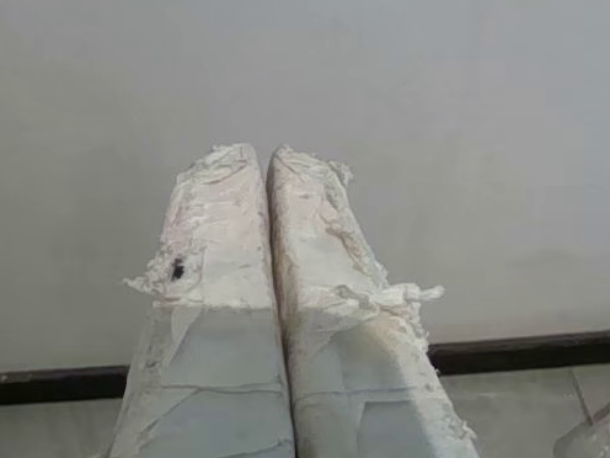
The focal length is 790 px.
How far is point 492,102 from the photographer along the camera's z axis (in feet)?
2.00

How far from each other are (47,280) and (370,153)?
1.011 feet

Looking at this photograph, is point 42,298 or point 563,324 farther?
point 563,324

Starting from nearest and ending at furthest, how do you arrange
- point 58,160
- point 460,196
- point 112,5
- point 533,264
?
point 112,5
point 58,160
point 460,196
point 533,264

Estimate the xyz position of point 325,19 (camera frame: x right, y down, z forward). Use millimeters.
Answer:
(12, -140, 535)

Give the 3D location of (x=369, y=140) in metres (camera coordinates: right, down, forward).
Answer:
(0.047, -0.067, 0.619)

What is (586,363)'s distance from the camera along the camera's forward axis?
2.868 ft

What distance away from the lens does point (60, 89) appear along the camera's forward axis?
1.784 ft

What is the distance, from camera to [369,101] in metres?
0.59

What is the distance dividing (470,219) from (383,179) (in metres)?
0.10

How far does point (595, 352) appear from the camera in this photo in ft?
2.85

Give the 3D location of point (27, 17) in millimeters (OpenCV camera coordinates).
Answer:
(-182, -139, 500)

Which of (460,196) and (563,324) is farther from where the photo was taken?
(563,324)

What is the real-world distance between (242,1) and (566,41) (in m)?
0.23

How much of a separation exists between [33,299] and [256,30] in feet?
1.14

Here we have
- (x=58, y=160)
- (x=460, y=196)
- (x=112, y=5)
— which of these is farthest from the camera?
(x=460, y=196)

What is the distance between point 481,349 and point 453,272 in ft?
0.43

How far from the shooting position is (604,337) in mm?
858

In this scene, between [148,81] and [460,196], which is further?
[460,196]

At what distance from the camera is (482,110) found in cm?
61.1

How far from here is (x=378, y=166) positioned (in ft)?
2.10

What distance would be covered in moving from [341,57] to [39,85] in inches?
8.37

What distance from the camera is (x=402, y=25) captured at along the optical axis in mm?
547
